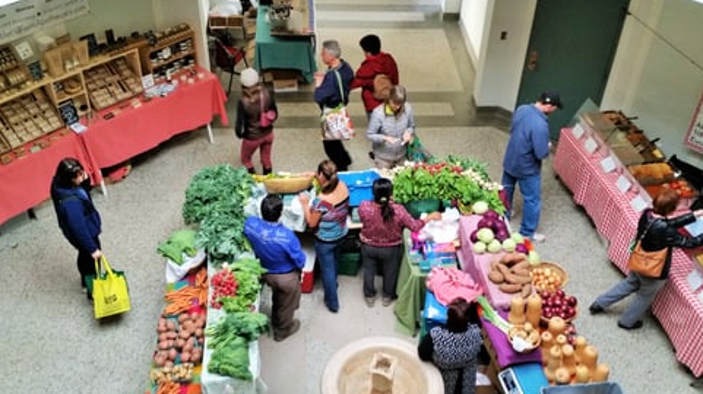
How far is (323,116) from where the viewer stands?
8.48m

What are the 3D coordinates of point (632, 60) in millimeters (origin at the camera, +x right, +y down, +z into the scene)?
(3664, -1784, 8651)

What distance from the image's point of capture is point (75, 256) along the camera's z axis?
8.02 meters

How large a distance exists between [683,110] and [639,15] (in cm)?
132

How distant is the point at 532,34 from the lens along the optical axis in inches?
381

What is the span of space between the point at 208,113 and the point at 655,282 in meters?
6.33

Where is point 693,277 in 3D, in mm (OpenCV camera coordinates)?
(3365, 799, 6520)

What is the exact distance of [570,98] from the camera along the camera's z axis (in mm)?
9660

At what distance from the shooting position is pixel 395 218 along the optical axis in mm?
6713

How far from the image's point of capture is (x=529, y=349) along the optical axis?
18.2 feet

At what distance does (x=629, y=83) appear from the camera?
28.9 feet

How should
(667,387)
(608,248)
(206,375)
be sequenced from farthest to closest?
(608,248), (667,387), (206,375)

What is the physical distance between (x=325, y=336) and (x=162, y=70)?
15.2ft

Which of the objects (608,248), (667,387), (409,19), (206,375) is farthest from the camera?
(409,19)

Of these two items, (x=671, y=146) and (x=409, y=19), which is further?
(x=409, y=19)

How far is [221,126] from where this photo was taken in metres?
10.4

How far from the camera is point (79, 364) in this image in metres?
6.79

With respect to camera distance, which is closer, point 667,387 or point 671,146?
point 667,387

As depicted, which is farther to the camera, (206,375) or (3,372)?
(3,372)

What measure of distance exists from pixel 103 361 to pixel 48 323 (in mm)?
871

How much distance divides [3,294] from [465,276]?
503 centimetres

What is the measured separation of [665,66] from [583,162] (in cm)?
156

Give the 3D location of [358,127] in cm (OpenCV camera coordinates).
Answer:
(12, -107, 1043)
